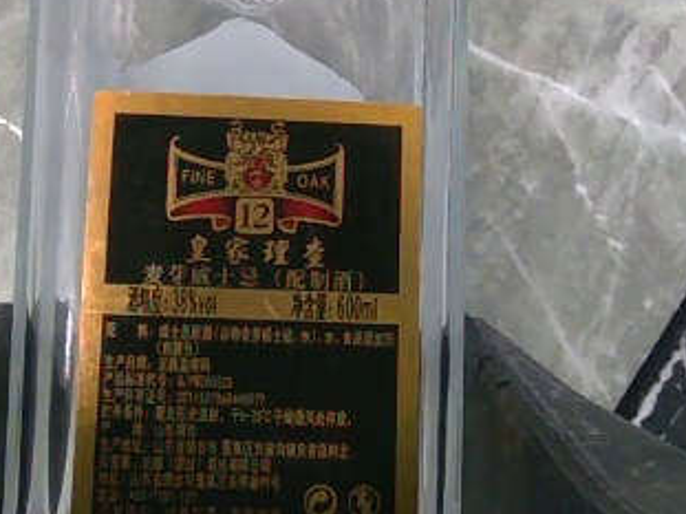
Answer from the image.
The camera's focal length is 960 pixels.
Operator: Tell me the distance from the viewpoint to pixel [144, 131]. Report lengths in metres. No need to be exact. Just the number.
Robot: 0.13
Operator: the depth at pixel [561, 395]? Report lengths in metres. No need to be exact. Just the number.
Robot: 0.11
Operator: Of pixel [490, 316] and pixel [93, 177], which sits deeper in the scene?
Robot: pixel [490, 316]
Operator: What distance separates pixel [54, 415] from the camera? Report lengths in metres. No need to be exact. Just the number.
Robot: 0.12
